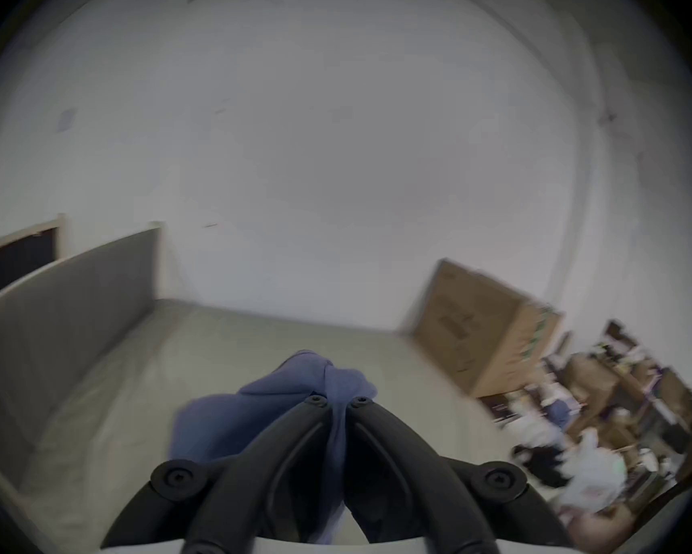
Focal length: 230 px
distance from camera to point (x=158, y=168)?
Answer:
around 0.765m
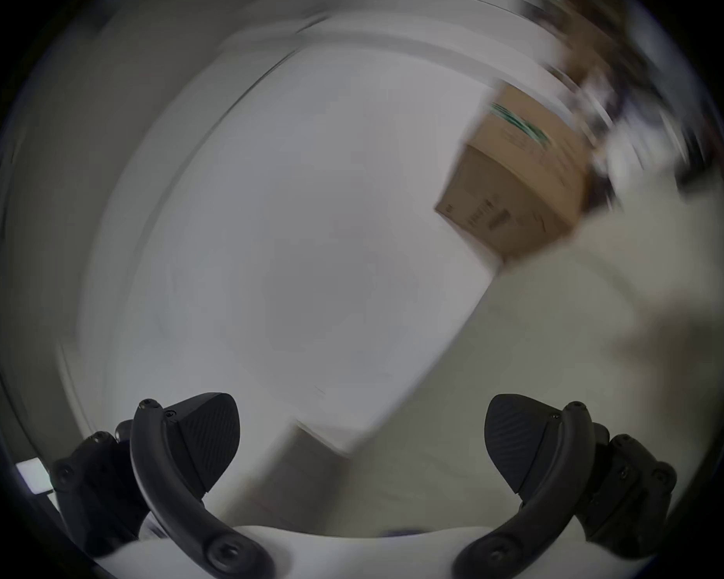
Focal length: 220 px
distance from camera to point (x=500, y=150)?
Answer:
around 0.547m
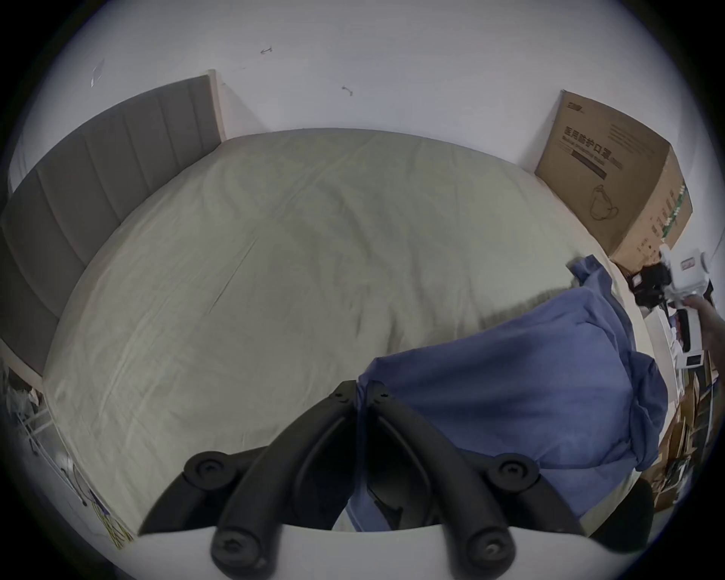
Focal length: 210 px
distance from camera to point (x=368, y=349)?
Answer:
around 0.184m
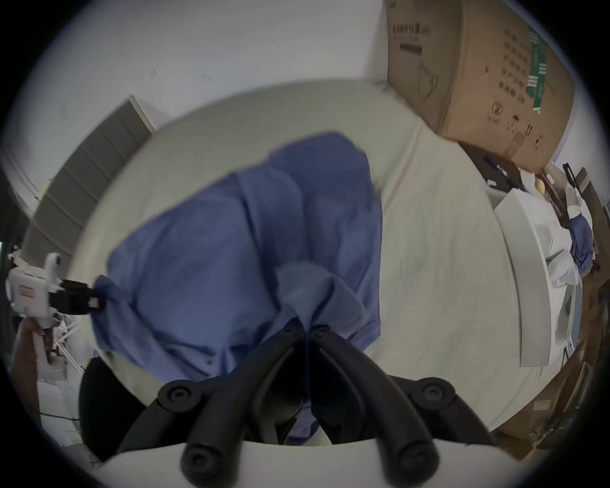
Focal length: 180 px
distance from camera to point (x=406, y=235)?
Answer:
around 0.211m
